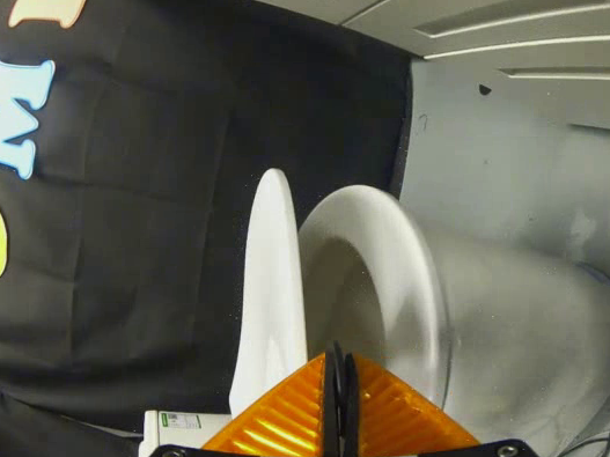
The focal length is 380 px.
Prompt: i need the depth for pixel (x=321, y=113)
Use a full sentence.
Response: Pixel (x=321, y=113) has a depth from the camera of 1119 mm.

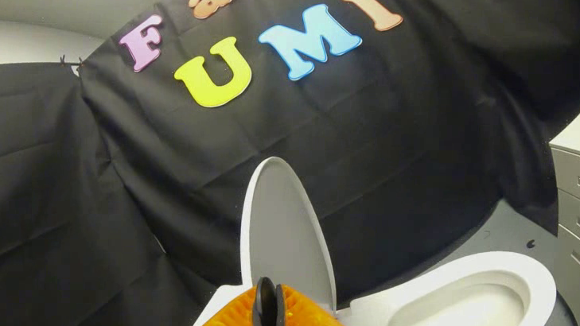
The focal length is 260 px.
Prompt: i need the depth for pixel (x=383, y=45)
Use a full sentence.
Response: Pixel (x=383, y=45) has a depth from the camera of 979 mm.

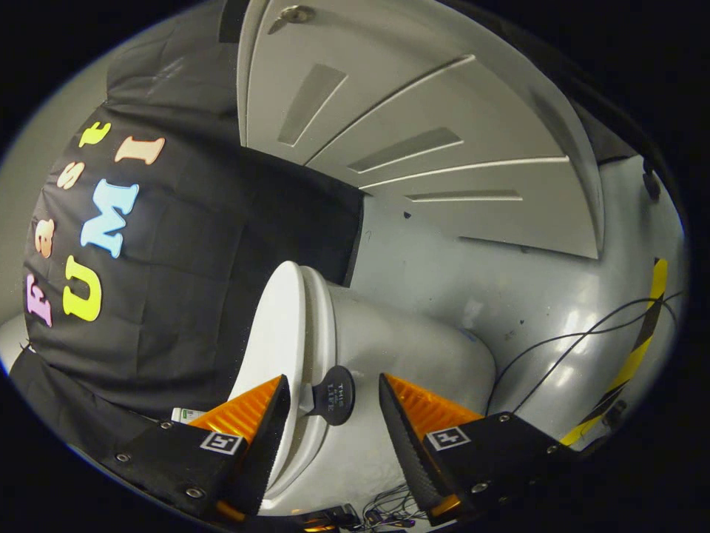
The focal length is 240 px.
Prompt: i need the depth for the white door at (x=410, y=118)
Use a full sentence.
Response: The white door at (x=410, y=118) has a depth from the camera of 171 mm.

